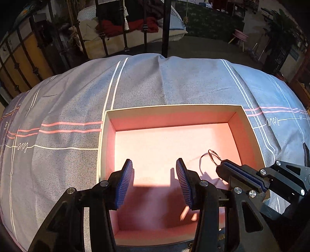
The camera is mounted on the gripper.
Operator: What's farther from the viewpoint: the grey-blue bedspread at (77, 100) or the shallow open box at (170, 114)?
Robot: I think the grey-blue bedspread.
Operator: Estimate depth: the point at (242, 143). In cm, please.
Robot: 14.9 cm from the camera.
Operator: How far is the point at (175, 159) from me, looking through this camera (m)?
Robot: That's 0.158 m.
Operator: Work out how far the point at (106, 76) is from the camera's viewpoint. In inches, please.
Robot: 8.5 in.
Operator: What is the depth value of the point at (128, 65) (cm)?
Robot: Roughly 23.9 cm.
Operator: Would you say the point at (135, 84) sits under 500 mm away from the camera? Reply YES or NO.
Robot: YES
